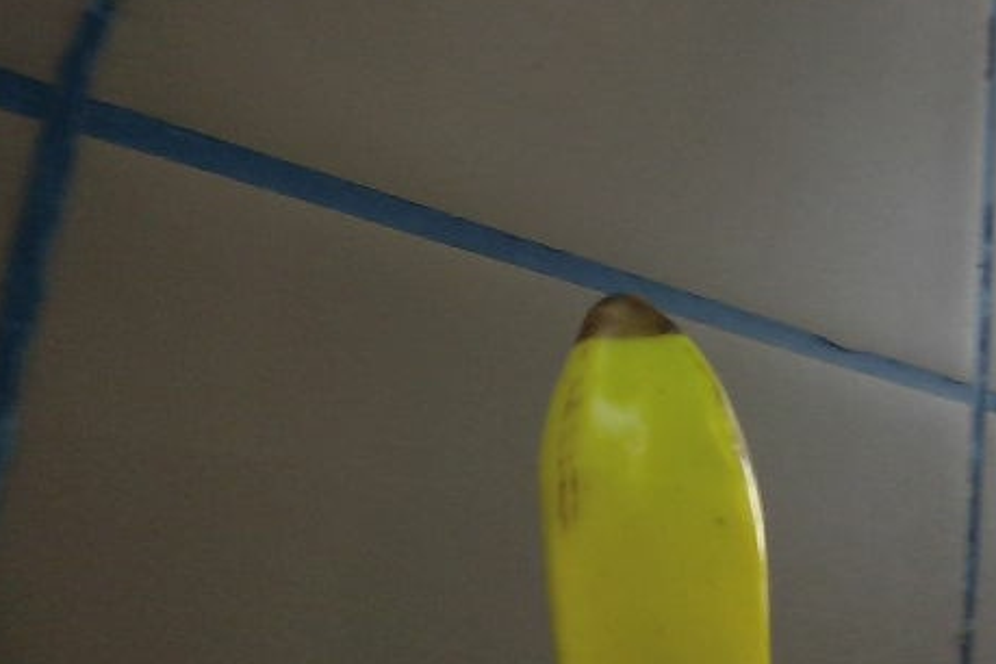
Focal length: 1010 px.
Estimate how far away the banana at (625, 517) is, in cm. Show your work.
Physical size ~ 3.0 cm
Endpoints: (542, 523), (761, 509)
Size in pixels = sqrt((761 - 542)**2 + (523 - 509)**2) = 219 px
Depth = focal length * physical size / size in pixels = 1010 * 3.0 / 219 = 13.8 cm
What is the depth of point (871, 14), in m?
0.50
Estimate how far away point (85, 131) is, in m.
0.27
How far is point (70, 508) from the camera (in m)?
0.26
